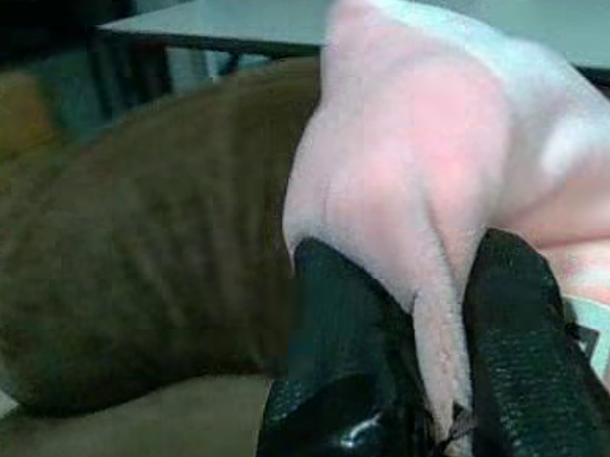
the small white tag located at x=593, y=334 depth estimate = 89 mm
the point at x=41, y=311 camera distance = 747 mm
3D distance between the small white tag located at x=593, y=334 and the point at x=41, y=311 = 741 mm
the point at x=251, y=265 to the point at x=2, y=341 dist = 286 mm
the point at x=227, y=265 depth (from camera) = 775 mm
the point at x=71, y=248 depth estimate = 750 mm
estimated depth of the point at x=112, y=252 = 761 mm
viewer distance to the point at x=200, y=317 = 798 mm
